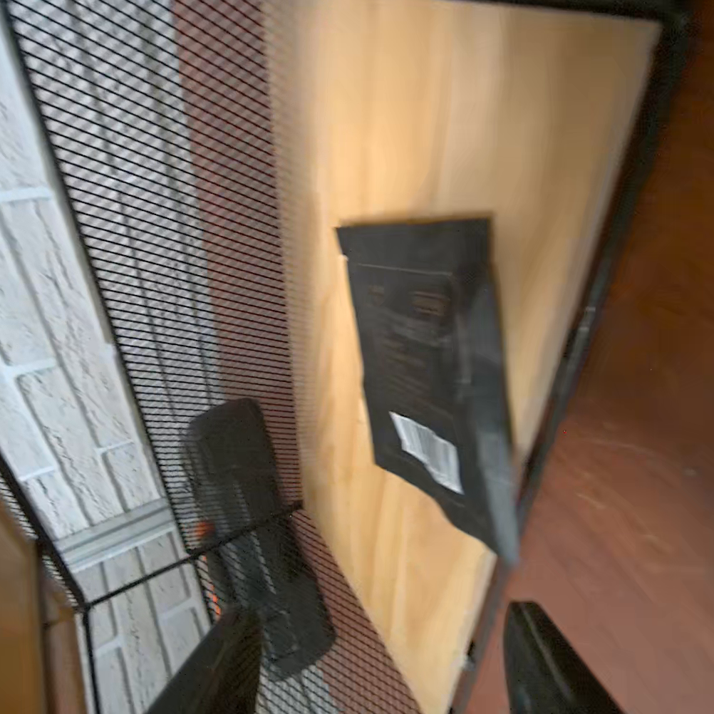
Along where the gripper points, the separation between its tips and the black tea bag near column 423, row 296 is 8.2 centimeters.
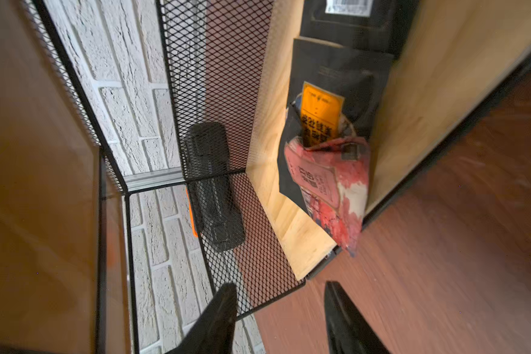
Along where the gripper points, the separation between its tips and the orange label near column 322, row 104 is 7.1 centimeters.
